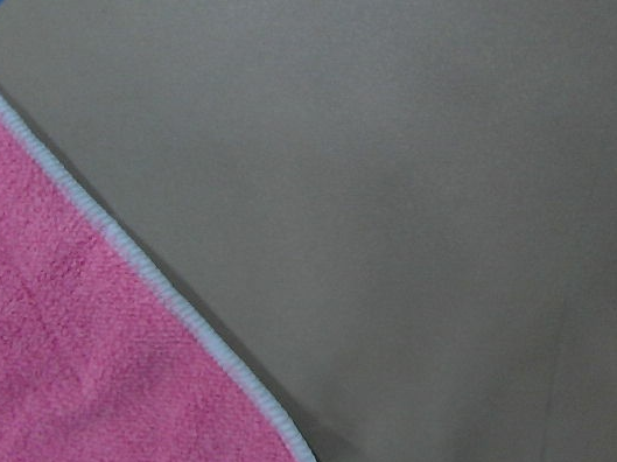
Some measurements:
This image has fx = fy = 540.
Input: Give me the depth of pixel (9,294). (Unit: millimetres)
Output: 194 millimetres
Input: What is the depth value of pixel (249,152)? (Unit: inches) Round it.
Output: 7 inches
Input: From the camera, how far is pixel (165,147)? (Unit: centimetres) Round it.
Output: 18 centimetres
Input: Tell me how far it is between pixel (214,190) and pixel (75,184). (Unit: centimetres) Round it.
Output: 5 centimetres
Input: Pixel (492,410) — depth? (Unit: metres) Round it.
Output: 0.16 metres
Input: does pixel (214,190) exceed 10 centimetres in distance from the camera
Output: yes
